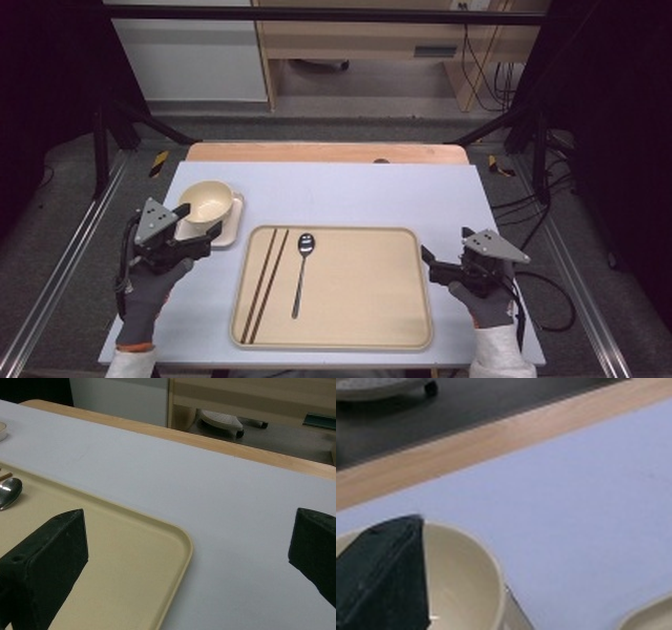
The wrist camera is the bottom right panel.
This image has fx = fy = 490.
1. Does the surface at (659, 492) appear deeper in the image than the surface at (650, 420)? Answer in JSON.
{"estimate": false}
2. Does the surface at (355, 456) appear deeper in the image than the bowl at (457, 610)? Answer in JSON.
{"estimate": true}
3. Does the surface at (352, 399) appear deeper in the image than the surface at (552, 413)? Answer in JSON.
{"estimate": true}
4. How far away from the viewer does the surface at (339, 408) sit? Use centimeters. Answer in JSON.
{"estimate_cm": 193}
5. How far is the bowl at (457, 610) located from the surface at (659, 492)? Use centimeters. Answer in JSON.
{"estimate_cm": 18}
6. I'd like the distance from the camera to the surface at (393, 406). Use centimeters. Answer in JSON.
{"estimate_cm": 189}
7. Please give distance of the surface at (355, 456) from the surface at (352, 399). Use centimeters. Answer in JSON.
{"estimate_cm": 29}
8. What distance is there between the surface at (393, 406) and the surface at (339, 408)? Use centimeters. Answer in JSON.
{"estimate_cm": 22}
